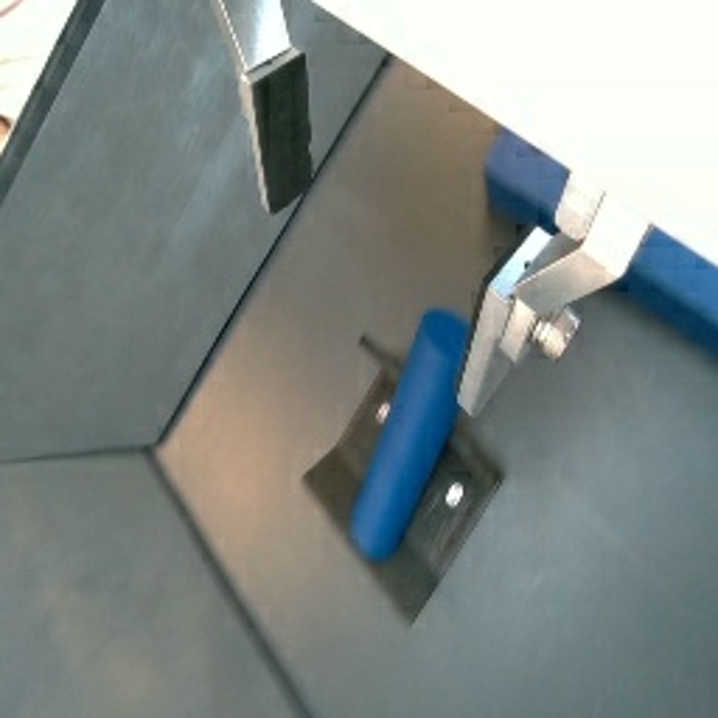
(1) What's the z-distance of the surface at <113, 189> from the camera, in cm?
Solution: about 39 centimeters
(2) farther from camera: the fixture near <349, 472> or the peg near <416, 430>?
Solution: the fixture
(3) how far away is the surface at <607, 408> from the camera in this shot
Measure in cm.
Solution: about 32 centimeters
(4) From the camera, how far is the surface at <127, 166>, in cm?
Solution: about 39 centimeters
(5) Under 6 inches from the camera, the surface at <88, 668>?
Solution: no
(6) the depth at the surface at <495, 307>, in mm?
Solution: about 118 millimeters
